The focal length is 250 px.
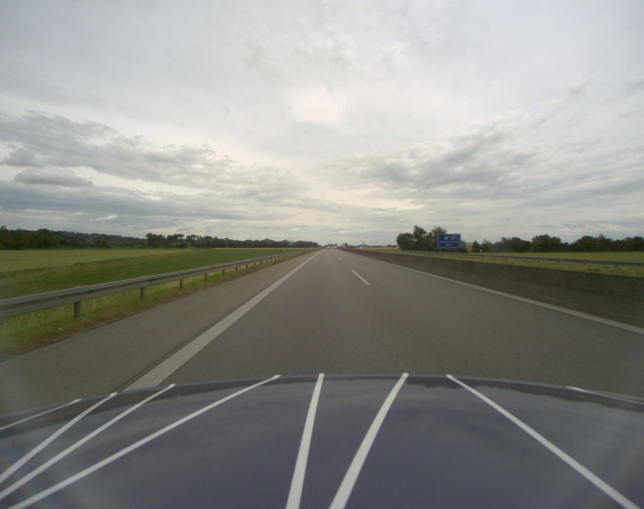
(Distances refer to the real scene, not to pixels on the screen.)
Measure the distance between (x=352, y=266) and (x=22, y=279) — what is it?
3237 cm

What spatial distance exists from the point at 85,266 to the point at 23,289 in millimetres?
19766

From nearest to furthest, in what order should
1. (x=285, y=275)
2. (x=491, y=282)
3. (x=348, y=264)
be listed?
(x=491, y=282)
(x=285, y=275)
(x=348, y=264)

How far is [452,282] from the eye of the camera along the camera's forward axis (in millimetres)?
10605

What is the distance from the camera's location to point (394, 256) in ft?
68.9

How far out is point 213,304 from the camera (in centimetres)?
745

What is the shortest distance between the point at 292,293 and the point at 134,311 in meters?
4.58

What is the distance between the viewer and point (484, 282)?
8.81 m

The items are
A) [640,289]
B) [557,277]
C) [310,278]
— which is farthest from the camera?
[310,278]

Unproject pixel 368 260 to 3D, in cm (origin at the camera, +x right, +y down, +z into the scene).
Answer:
(490, 58, 2611)

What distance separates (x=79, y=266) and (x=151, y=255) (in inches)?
1588

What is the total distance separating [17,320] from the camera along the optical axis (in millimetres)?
4242

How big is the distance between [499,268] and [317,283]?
6.73 metres

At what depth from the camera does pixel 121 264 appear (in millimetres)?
43168

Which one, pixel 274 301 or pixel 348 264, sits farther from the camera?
pixel 348 264

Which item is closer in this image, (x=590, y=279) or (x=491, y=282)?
(x=590, y=279)

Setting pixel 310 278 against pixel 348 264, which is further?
pixel 348 264

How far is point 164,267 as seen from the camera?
41.6 meters

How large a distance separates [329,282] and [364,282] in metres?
1.57

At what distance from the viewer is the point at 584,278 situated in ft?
18.9

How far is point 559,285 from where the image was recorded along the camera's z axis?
6.17m

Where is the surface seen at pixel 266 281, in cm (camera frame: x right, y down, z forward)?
(-276, 131, 1232)

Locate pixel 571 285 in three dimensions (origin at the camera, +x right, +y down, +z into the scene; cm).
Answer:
(583, 71, 581)
